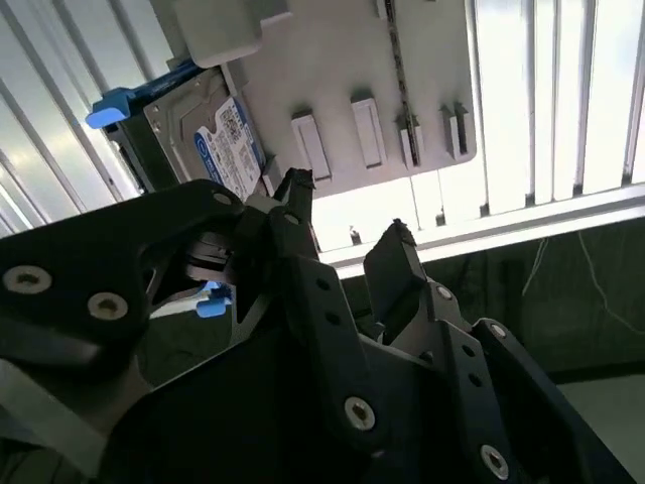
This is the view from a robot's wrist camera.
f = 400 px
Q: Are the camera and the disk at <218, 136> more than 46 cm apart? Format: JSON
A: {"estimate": false}
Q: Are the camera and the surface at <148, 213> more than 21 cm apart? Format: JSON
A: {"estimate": false}
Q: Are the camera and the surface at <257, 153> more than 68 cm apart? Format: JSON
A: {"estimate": false}
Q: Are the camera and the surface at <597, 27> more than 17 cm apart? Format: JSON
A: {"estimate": true}
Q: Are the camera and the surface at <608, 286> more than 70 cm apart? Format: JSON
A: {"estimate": true}
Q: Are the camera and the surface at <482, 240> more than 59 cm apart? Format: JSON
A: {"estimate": false}
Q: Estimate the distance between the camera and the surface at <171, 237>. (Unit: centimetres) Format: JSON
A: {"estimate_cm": 8.6}
